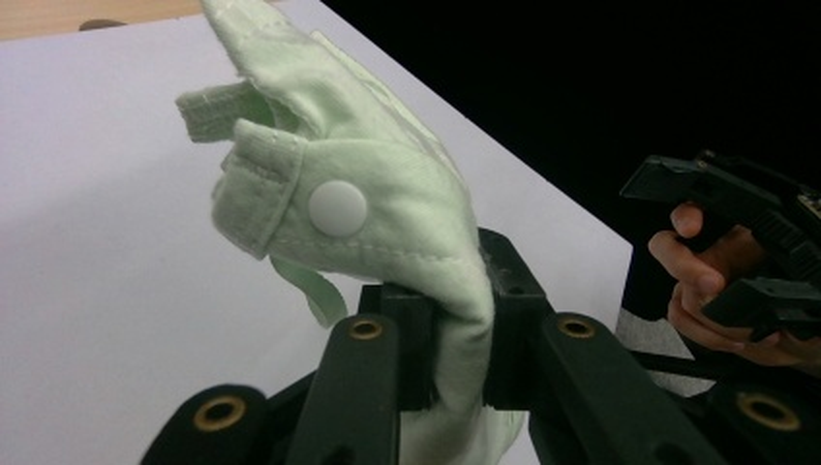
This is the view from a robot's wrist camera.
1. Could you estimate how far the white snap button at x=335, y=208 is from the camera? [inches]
Approx. 3.1 in.
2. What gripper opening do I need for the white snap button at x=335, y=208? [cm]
Approx. 1.1 cm.
